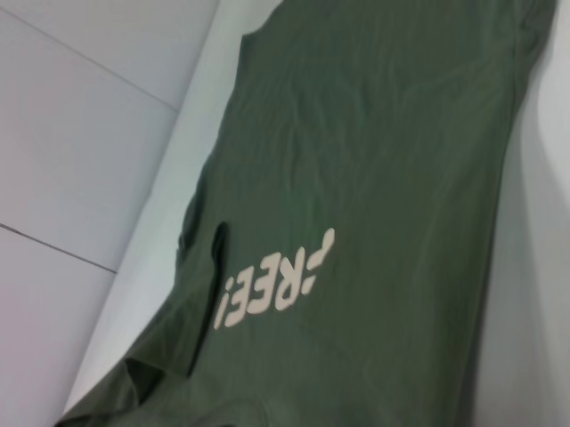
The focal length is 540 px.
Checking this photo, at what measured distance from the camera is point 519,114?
0.295 meters

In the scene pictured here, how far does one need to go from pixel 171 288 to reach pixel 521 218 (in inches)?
20.02

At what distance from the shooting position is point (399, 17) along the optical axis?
17.79 inches

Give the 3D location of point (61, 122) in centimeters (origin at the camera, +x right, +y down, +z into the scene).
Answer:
(-43.4, -17.7, 103.2)

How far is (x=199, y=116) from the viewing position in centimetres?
97.3

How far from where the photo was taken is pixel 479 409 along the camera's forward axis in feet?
0.797

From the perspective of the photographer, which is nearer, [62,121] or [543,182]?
[543,182]

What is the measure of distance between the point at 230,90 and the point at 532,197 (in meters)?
0.664

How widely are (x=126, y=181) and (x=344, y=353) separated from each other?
0.853 m

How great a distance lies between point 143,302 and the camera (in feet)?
2.533

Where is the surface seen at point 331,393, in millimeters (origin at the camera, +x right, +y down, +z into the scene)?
(24, 102, 311)

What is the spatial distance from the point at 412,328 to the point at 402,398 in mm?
36

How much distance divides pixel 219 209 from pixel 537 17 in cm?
40.4

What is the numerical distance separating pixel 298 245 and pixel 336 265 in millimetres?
66

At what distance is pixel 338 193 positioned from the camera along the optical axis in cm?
40.8

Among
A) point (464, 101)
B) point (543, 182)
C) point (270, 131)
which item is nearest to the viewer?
point (543, 182)

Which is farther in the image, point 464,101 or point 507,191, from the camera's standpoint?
point 464,101

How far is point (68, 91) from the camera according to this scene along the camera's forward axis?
41.48 inches

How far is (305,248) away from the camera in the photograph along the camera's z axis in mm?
414

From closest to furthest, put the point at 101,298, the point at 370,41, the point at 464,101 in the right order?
the point at 464,101 → the point at 370,41 → the point at 101,298

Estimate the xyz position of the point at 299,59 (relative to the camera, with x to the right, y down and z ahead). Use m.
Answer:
(0.011, -0.181, 0.624)

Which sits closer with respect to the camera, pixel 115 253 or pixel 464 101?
pixel 464 101

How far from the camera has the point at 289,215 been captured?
47.0 cm
